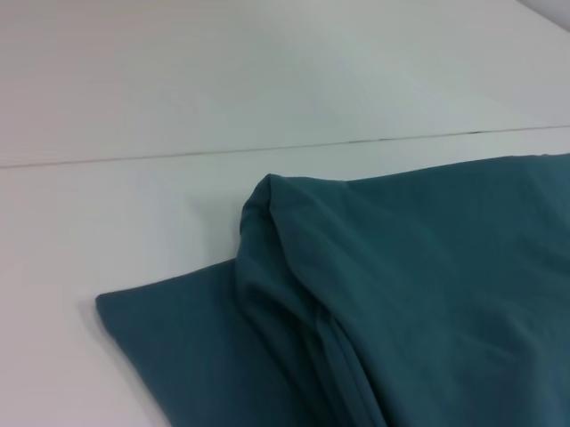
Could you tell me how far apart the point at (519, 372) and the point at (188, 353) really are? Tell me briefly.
Roughly 6.7 inches in a straight line.
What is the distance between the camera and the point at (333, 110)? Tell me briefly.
Its depth is about 18.9 inches.
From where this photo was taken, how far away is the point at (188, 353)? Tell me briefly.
Close to 10.2 inches.
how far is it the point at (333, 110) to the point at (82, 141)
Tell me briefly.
About 8.6 inches, straight-line.
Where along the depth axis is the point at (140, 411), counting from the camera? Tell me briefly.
I'd estimate 9.2 inches.
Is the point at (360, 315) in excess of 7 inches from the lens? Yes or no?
yes
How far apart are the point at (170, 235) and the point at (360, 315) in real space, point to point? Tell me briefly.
approx 4.6 inches
